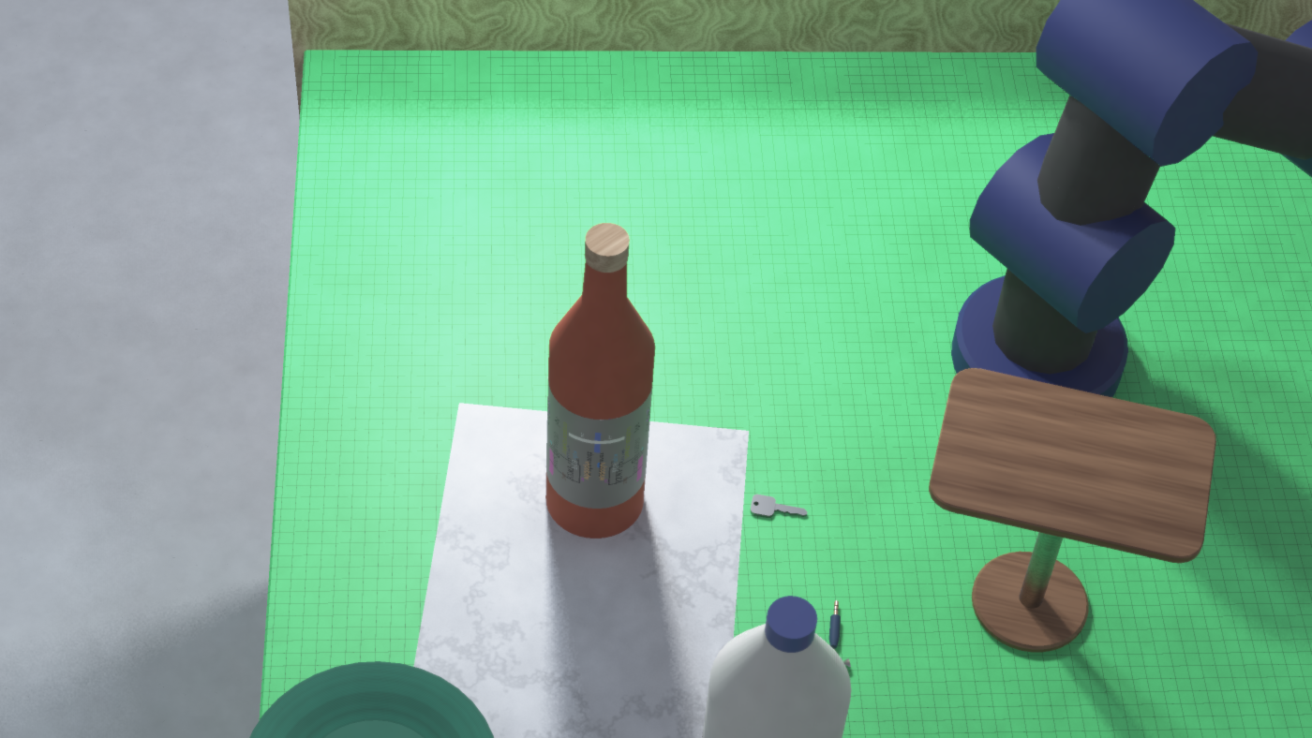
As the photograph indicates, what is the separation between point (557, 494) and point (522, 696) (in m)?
0.160

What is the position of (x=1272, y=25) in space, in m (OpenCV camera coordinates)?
(0.561, -0.313, 2.142)

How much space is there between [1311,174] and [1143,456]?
310 mm

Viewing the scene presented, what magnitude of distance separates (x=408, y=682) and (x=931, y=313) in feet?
1.822

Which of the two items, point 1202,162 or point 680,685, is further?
point 1202,162

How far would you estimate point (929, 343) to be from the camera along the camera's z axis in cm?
193.3

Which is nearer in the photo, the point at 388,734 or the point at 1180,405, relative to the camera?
the point at 388,734

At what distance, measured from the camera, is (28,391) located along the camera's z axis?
2.907 metres

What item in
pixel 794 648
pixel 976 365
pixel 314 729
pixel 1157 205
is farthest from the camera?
pixel 1157 205

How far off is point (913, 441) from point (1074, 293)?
7.72 inches

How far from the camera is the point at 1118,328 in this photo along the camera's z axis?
190.7 centimetres

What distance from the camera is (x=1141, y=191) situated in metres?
1.734

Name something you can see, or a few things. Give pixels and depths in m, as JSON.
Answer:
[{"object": "key", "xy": [771, 507], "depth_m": 1.819}, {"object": "bottle", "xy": [599, 398], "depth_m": 1.660}]

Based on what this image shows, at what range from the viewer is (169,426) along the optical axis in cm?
288.4

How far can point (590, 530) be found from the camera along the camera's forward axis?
178.8 centimetres

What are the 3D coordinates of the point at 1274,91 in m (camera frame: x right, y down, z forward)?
(0.448, -0.201, 1.706)

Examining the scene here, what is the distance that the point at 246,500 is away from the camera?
9.257 feet

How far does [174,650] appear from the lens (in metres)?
2.688
